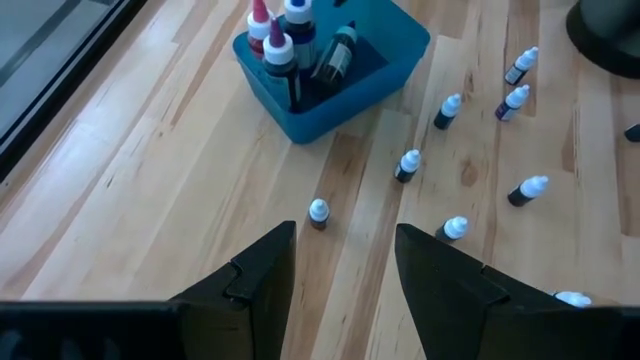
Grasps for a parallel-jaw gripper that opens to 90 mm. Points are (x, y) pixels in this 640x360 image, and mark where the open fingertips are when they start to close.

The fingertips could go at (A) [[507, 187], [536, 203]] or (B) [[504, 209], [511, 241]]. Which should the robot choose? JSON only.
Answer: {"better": "A", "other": "misses"}

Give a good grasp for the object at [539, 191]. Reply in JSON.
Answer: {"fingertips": [[509, 180], [536, 210]]}

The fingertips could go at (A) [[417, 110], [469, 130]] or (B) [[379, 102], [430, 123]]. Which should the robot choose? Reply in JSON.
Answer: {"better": "A", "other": "misses"}

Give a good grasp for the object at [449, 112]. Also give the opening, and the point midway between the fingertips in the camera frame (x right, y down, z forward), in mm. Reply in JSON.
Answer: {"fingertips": [[428, 110], [459, 125]], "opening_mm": 38, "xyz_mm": [138, -73, 364]}

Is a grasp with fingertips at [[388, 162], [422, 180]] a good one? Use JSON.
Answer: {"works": true}

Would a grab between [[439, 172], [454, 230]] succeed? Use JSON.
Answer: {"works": false, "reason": "finger_hits_object"}

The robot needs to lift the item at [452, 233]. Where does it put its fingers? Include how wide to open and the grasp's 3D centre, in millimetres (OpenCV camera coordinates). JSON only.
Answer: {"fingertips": [[433, 217], [461, 250]], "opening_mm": 39, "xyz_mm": [119, 49, 307]}

